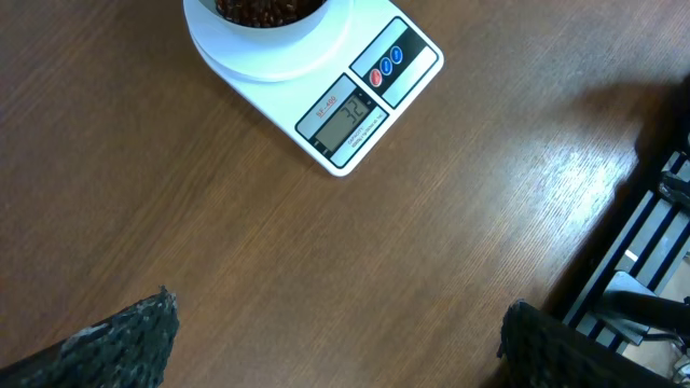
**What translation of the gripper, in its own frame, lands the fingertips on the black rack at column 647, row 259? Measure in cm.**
Right by 27.2 centimetres; down by 11.7 centimetres; forward by 18.4 centimetres.

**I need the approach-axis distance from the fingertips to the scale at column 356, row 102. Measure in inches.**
9.6 inches.

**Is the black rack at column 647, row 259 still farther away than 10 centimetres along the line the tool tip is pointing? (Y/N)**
Y.

